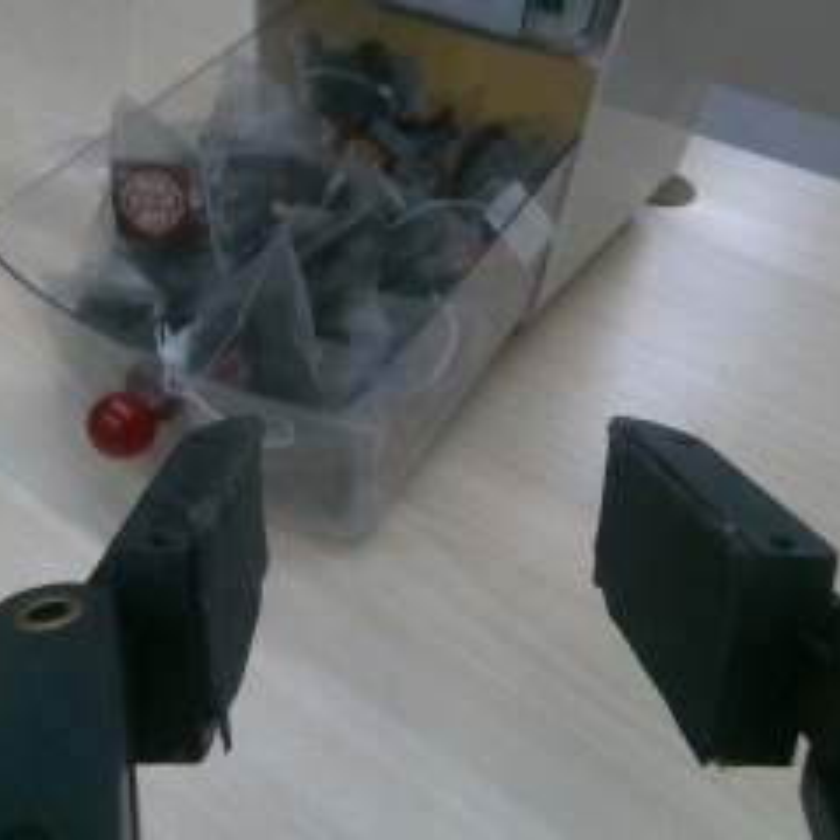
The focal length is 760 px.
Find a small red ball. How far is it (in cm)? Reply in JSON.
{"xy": [120, 421], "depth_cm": 18.9}
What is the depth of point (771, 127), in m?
1.817
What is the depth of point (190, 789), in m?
0.164
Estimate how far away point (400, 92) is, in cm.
26.0
